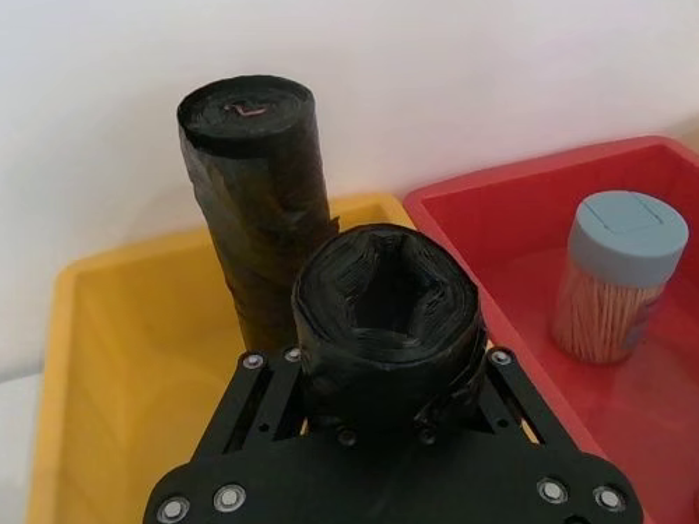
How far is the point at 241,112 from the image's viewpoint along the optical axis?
19.3cm

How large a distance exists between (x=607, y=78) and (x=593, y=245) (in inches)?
4.91

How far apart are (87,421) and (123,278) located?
0.259 ft

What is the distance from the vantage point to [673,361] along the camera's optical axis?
309mm

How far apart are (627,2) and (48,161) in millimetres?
309

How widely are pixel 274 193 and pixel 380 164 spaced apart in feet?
0.449

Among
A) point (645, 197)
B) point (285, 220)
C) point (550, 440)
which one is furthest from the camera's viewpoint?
point (645, 197)

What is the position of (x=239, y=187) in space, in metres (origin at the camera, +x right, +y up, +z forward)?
(-0.035, 0.024, 0.179)

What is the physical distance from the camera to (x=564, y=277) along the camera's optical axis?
0.983ft

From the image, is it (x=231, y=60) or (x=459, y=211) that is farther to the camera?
(x=459, y=211)

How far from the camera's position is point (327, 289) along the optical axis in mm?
128

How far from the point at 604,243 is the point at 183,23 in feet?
0.702

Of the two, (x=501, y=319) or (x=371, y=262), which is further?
(x=501, y=319)

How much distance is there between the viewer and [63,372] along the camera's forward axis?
0.225 m

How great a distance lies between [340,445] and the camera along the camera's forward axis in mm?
116

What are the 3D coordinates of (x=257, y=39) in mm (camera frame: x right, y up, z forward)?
(-40, 98, 243)

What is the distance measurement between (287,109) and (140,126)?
0.319 feet

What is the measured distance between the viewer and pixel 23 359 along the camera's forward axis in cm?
31.4

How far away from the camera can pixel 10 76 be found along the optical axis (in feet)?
0.733

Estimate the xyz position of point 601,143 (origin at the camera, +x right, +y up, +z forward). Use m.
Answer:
(0.166, 0.078, 0.357)

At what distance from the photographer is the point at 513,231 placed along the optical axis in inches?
14.02

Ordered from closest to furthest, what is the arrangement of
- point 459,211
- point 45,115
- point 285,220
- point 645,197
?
point 285,220 < point 45,115 < point 645,197 < point 459,211

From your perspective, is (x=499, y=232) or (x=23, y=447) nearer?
(x=23, y=447)
